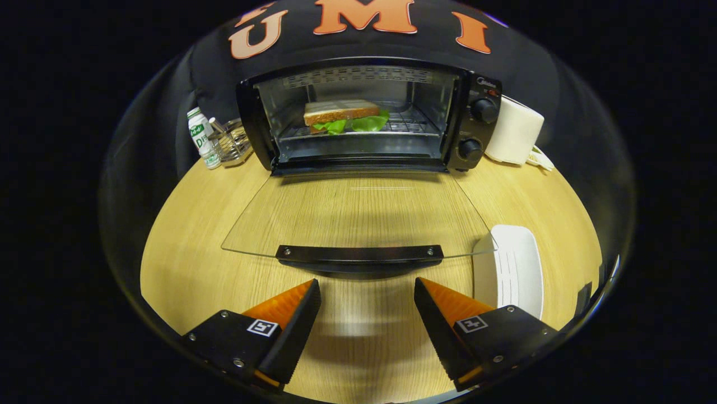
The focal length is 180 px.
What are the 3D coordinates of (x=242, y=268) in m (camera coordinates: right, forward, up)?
(-0.141, 0.169, -0.079)

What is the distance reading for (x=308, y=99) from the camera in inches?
11.56

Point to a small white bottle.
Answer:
(201, 137)

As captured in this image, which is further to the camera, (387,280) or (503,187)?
(503,187)

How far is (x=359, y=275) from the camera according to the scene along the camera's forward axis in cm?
16.6

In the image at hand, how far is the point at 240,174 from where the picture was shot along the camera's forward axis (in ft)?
0.926

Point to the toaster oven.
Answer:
(369, 115)

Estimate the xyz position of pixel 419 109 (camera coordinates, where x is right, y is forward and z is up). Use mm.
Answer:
(109, 298, 224)

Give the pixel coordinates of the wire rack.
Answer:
(400, 124)

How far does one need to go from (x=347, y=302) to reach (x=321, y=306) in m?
0.024

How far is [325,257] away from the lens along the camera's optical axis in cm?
13.4

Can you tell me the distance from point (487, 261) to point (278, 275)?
0.212 meters

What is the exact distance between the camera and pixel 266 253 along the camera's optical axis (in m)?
0.184

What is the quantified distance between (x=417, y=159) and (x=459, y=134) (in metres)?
0.074

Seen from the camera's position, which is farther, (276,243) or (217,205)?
(217,205)

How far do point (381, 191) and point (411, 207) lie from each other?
4.9 cm

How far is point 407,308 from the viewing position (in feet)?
0.481

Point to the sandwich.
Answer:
(343,115)

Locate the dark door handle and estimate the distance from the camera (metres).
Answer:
(359, 254), 0.135 metres

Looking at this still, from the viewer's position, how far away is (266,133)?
0.196m

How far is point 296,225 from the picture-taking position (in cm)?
20.8

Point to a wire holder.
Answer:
(232,143)
